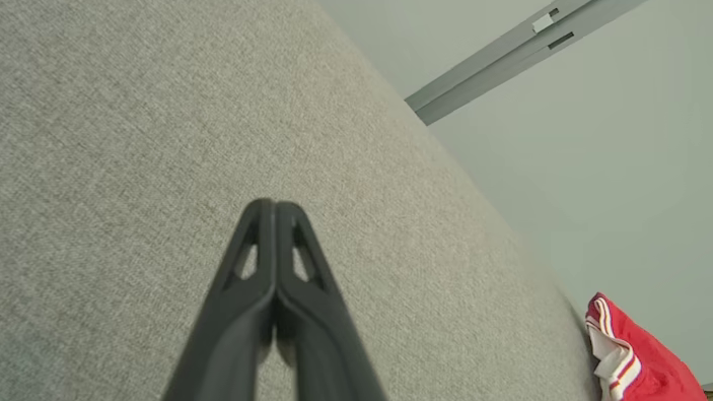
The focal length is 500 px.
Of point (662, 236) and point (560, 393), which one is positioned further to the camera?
point (662, 236)

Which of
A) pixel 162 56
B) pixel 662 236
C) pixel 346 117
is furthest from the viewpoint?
pixel 662 236

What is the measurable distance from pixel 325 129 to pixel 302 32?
3.30 inches

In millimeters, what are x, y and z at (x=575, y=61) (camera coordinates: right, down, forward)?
(289, -188, 728)

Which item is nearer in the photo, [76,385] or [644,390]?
[76,385]

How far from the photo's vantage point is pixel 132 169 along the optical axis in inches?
6.54

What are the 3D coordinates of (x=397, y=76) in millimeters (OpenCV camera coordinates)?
(56, -181, 744)

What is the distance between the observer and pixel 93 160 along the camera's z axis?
0.508 feet

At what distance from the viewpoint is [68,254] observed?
137 mm

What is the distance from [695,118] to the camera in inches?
30.34

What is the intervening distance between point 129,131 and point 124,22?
0.055 metres

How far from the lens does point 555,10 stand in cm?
67.7

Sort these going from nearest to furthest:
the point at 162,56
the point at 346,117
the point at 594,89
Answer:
the point at 162,56 → the point at 346,117 → the point at 594,89

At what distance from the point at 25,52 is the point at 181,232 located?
8.2 centimetres

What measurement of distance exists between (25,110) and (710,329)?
1.223 m

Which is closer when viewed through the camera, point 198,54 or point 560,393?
point 198,54

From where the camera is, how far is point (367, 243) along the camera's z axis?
0.883ft

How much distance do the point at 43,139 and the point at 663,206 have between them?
0.931 metres

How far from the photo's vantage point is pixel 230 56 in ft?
0.801

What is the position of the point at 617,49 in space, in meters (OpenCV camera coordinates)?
(0.335, -0.198, 0.714)

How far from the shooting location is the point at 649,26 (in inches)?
27.26

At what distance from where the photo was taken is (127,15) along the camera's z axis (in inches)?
7.73

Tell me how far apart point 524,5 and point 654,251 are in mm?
511
